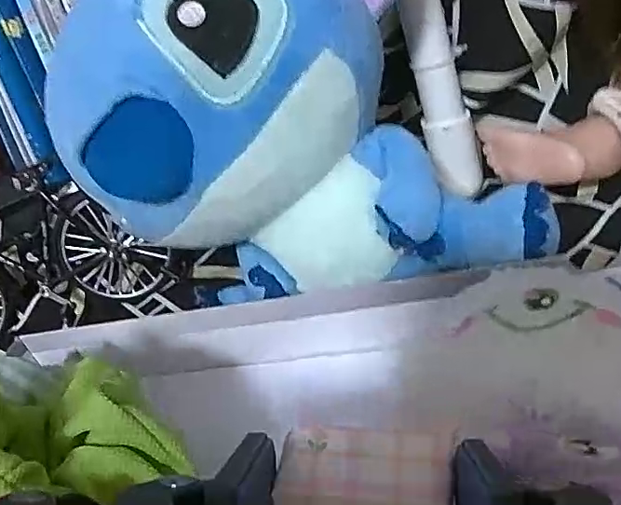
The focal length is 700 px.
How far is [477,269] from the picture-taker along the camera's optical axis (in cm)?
24.8

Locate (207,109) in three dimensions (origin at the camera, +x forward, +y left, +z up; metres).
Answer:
(0.228, 0.035, 0.048)

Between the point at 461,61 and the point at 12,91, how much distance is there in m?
0.253

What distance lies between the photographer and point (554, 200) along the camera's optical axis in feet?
1.050

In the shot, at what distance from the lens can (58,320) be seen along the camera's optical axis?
383 millimetres

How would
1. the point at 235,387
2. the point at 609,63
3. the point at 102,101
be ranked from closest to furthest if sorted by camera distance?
the point at 102,101 → the point at 235,387 → the point at 609,63

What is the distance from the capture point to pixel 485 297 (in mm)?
228

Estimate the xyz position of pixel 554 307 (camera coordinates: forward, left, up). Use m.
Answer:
(0.211, -0.077, -0.017)

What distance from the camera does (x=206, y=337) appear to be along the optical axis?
0.940 ft

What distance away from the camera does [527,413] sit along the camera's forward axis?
0.191 metres

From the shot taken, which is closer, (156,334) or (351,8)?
(351,8)

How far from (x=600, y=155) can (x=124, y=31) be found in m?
0.206

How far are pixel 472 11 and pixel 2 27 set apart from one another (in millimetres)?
254

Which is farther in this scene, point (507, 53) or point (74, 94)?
point (507, 53)

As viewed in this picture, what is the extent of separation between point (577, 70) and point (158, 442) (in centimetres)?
26.5

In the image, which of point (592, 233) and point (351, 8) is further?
point (592, 233)

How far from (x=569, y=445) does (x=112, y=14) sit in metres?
0.203

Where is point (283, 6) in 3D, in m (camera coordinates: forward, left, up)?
(0.225, 0.010, 0.083)

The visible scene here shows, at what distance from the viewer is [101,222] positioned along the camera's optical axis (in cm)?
36.8

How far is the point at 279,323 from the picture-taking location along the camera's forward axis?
27.4 centimetres

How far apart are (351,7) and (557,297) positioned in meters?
0.123

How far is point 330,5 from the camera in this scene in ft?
0.757

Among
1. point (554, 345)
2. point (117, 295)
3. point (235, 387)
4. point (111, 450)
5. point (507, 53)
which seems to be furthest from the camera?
point (117, 295)
